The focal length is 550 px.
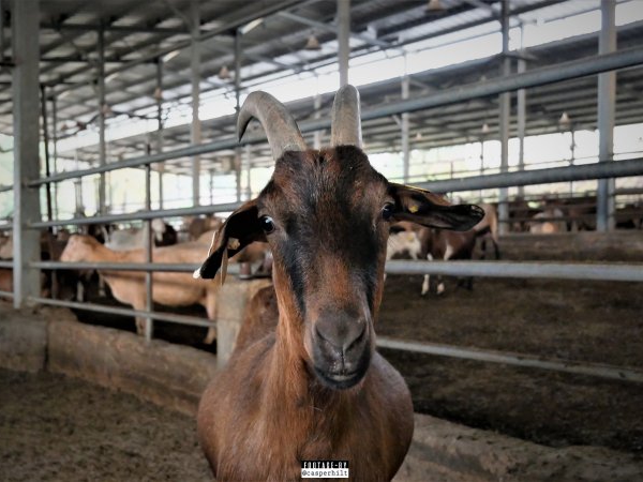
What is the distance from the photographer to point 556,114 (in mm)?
25042

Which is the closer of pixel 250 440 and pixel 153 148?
pixel 250 440

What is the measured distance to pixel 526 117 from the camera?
25396 millimetres

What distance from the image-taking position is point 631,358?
4.35m

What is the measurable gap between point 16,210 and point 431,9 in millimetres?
9456

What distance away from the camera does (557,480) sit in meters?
2.16

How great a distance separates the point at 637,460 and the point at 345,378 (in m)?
1.42

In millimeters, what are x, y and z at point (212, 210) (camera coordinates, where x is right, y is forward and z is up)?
(-684, 3488, 192)

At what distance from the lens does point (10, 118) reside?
95.0 ft

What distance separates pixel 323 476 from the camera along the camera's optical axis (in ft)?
5.65

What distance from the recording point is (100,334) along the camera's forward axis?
188 inches

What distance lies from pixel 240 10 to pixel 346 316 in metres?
15.9

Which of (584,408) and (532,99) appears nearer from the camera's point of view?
(584,408)

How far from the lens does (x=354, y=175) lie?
5.80 feet

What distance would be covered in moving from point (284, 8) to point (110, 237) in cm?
696

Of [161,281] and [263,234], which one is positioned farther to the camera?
[161,281]

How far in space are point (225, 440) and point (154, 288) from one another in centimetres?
453

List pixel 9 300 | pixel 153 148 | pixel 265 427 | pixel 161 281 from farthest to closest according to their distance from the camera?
pixel 153 148, pixel 9 300, pixel 161 281, pixel 265 427

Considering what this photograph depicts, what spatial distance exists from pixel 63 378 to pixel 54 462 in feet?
6.26

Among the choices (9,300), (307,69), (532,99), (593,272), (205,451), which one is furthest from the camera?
(532,99)

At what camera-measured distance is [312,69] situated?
18796 millimetres

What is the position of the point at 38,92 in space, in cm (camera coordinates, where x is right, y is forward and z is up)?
(-297, 580, 155)

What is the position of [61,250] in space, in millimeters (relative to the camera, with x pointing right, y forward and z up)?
(-4048, 8625, -142)
